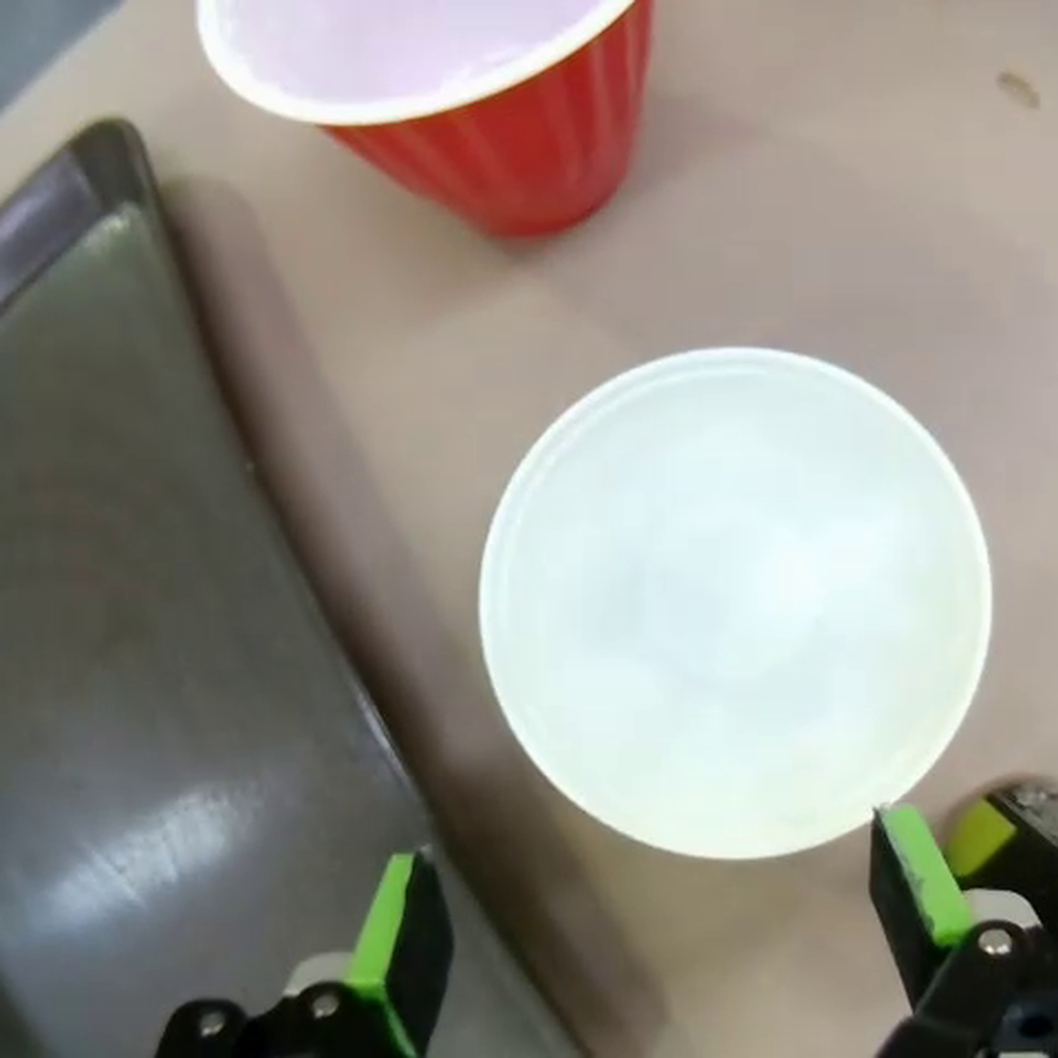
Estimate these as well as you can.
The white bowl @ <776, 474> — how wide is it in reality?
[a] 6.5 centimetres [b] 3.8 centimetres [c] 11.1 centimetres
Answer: c
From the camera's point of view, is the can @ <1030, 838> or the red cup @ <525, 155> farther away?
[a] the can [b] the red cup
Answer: a
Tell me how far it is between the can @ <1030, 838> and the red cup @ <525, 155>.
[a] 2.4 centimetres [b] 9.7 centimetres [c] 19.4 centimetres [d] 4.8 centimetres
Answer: c
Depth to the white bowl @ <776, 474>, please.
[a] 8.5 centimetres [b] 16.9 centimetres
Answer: b
